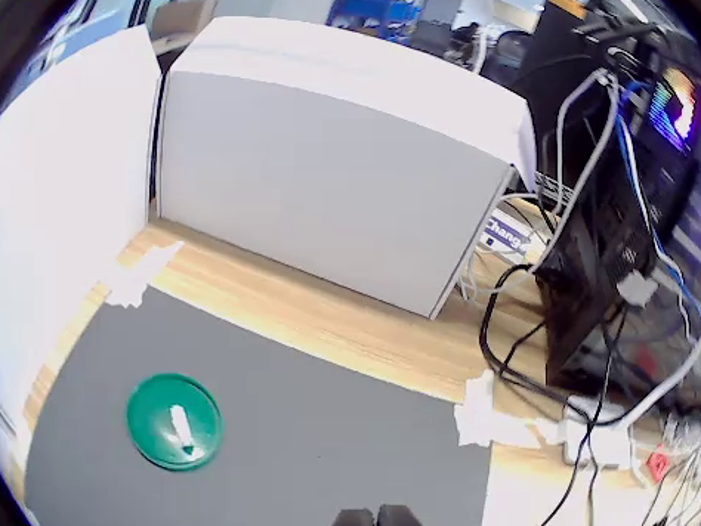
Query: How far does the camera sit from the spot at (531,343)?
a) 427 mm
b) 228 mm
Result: a
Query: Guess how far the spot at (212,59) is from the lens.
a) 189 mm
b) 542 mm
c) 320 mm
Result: c
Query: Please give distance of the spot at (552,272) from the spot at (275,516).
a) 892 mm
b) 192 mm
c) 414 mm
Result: c
